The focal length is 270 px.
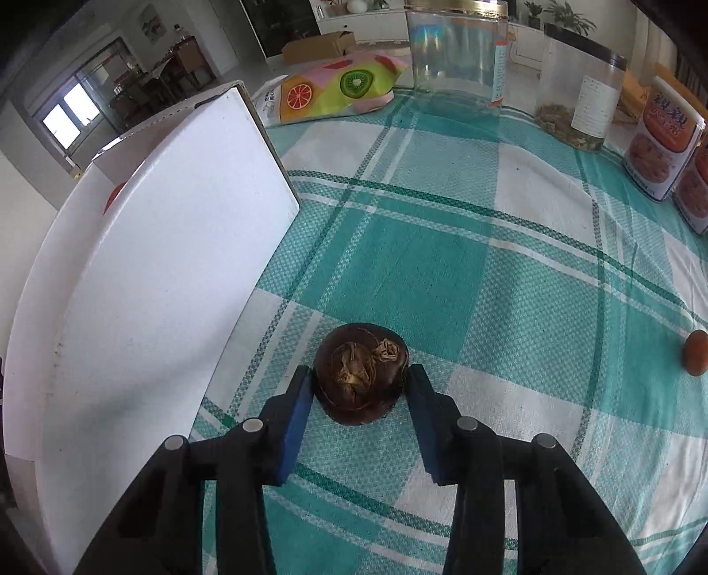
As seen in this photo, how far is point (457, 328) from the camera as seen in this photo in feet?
0.409

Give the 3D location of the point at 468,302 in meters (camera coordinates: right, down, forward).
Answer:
(0.055, -0.001, 0.128)

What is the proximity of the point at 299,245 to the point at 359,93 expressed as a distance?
159mm

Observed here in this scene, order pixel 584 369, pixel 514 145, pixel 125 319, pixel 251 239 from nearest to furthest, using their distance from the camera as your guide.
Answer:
pixel 125 319 < pixel 584 369 < pixel 251 239 < pixel 514 145

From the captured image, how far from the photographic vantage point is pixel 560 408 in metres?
0.098

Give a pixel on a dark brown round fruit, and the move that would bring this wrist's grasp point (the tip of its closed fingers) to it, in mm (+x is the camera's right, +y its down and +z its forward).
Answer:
(359,374), offset (-1, -9, -25)

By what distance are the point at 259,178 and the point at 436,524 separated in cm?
19.4

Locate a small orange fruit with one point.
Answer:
[696, 353]

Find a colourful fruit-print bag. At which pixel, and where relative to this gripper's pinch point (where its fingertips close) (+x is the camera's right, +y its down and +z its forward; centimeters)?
[332, 89], offset (-2.5, -23.7, 6.5)

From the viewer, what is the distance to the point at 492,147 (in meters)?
0.168

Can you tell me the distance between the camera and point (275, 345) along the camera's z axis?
0.139 meters

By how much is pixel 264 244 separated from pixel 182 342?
0.074 metres

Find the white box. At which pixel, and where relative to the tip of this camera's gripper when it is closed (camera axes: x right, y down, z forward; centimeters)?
(146,283), offset (-8.8, -4.5, -4.2)

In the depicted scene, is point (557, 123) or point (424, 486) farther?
point (557, 123)

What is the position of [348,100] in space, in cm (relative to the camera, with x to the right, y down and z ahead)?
(-0.9, -18.5, 19.6)

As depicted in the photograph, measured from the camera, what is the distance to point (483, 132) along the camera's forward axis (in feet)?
0.580

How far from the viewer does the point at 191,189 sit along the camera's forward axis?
9.4 cm

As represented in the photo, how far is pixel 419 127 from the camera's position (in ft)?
0.626

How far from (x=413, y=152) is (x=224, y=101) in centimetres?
13.9

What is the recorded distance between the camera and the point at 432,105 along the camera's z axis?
20.2 cm

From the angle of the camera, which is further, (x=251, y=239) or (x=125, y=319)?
(x=251, y=239)
